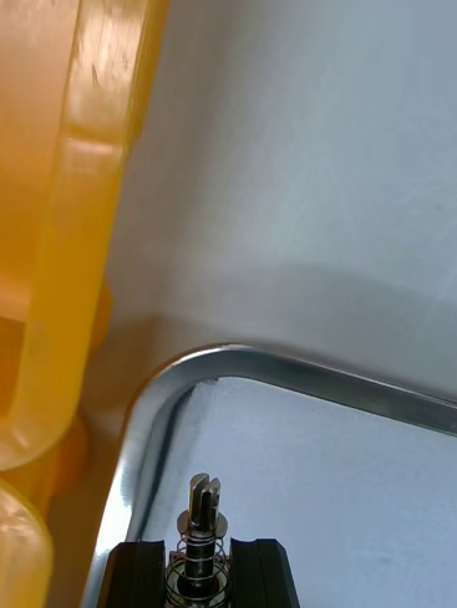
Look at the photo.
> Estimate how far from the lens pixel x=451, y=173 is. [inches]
About 7 inches from the camera.
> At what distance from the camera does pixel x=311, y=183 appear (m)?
Estimated at 0.18 meters.
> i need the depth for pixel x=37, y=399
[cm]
It's roughly 12 centimeters from the lens.
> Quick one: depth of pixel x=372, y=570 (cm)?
Close to 22 centimeters.
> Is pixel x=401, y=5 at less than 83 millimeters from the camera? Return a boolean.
false
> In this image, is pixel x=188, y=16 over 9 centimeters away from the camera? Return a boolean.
true
